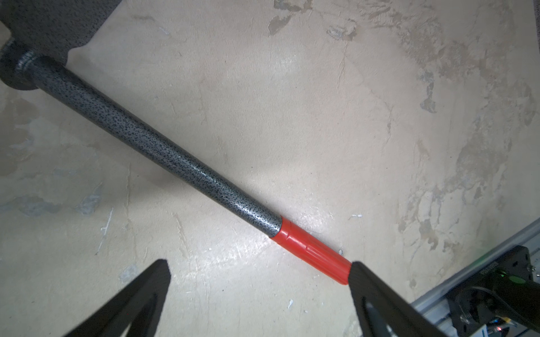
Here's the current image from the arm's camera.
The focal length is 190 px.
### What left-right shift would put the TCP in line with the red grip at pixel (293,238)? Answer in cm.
right by 3.1 centimetres

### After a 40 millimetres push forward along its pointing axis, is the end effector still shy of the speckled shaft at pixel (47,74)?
yes

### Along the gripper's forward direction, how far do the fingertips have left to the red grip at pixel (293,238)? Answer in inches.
~2.8 inches

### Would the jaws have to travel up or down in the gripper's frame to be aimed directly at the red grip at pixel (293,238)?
down

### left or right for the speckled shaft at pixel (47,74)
left

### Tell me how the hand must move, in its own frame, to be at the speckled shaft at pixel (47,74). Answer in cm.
left by 14.8 centimetres, up by 8.1 centimetres, forward by 8.0 centimetres

